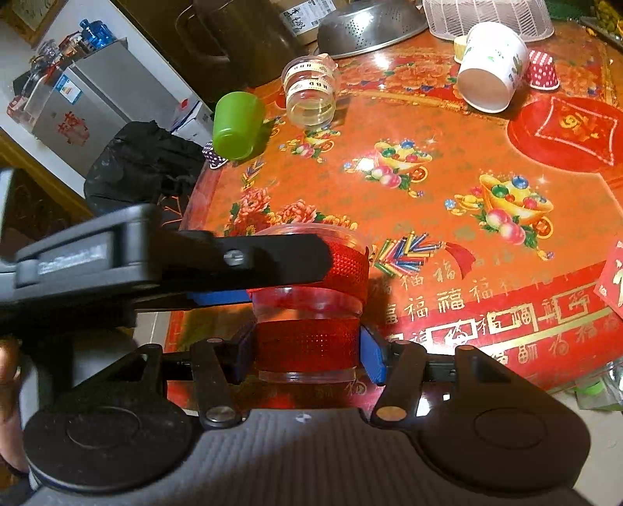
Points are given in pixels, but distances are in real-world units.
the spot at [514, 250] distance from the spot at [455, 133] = 12 cm.
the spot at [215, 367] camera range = 8 cm.
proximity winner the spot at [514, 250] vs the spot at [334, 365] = The spot at [334, 365].
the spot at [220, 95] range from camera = 111 cm.
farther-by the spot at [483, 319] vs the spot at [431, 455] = 10 cm.
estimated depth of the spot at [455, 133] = 21 cm.
